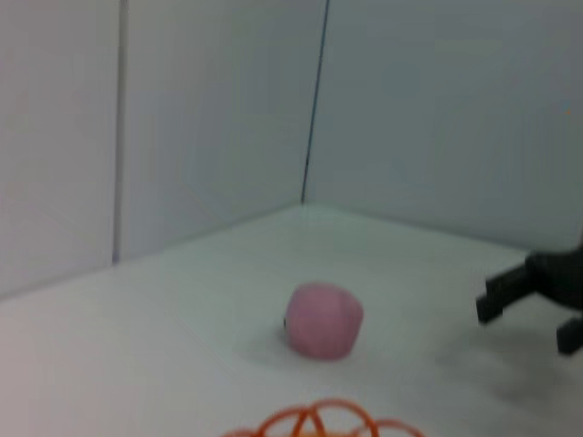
Query: Report the depth value at the surface at (218, 260).
Result: 63.1 cm.
Query: For the surface at (440, 308) and the surface at (197, 340), how much farther from the camera is the first?
Result: 10.7 cm.
Query: Checking: how far is the peach @ (324, 319) from my camera right now?
Result: 43.8 cm.
Query: Looking at this photo, would you say the surface at (237, 181) is nearer to the camera than the surface at (8, 297)? True or false?
Result: False.
Query: Find the distance between the surface at (218, 260) and the peach @ (324, 319).
Result: 21.6 cm.
Query: the depth at the surface at (480, 62)?
Result: 76.7 cm.
Query: The surface at (237, 181) to the surface at (197, 340), how far?
Result: 29.3 cm.
Query: Estimate depth: the surface at (7, 37).
Result: 44.2 cm.
